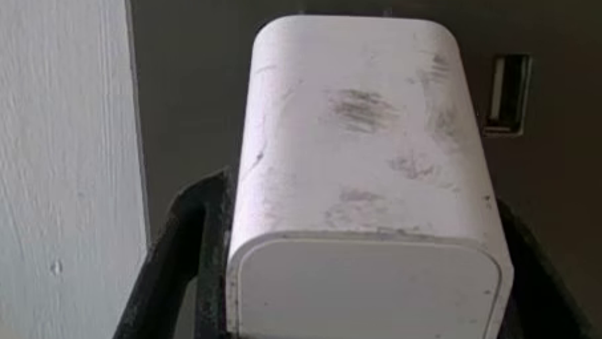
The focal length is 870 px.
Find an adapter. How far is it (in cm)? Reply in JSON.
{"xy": [363, 286], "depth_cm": 8.9}
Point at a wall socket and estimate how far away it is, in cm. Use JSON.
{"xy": [582, 20], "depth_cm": 12.7}
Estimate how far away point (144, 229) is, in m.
0.149
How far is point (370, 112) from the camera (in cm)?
10.2
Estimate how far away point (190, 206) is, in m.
0.121
